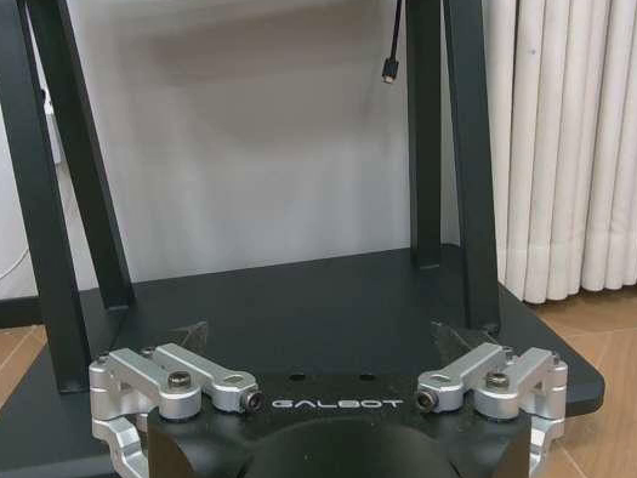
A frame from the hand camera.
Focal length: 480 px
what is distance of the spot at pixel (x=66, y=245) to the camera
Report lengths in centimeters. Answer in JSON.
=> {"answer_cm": 55.1}
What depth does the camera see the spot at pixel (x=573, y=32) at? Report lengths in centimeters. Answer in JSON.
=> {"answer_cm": 67.7}
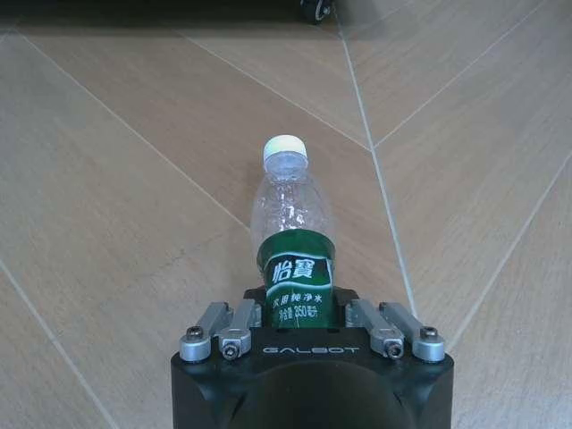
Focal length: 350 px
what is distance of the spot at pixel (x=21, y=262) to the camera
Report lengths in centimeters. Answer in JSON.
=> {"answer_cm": 24.3}
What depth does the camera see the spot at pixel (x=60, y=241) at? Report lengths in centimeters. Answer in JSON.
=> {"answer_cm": 25.4}
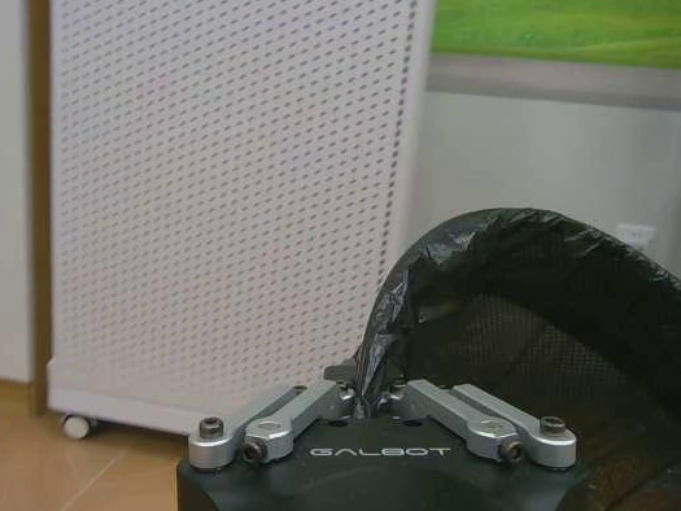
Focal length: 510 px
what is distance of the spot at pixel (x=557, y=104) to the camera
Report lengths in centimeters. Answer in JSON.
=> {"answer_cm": 114.8}
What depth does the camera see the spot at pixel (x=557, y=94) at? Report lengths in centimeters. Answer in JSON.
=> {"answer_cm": 114.4}
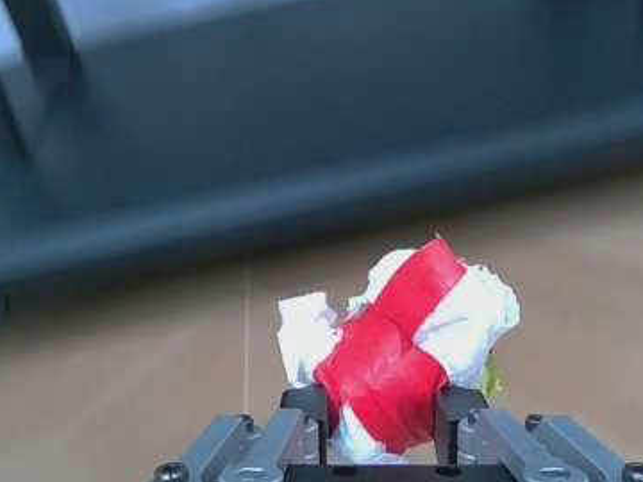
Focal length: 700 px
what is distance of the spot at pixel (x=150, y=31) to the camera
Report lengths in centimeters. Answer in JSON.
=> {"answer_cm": 74.5}
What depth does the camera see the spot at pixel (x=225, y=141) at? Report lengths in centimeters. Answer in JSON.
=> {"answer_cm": 48.6}
